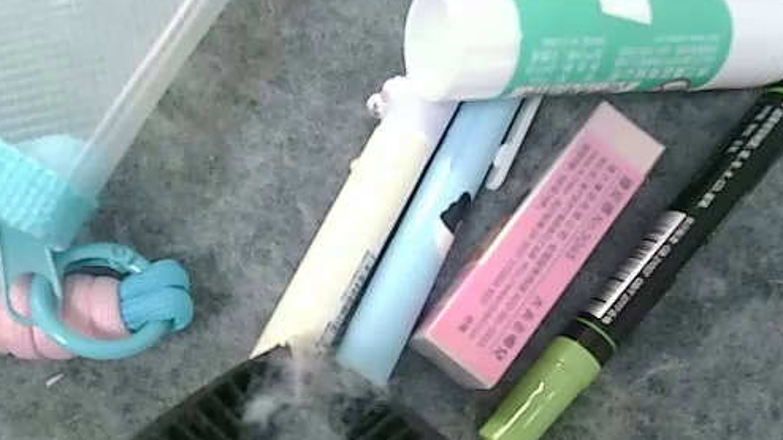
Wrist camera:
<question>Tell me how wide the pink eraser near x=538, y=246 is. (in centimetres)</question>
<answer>About 1.6 centimetres.</answer>
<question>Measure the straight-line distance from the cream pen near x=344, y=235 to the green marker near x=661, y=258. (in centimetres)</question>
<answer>Somewhere around 6.4 centimetres.</answer>
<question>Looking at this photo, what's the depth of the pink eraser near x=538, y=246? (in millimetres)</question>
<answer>135 millimetres.</answer>
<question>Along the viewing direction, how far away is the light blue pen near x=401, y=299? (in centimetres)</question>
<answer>13.6 centimetres.</answer>
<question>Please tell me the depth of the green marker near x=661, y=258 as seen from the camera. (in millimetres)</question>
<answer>Around 143 millimetres.</answer>
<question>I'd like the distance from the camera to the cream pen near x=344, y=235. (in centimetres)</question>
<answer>About 13.5 centimetres.</answer>
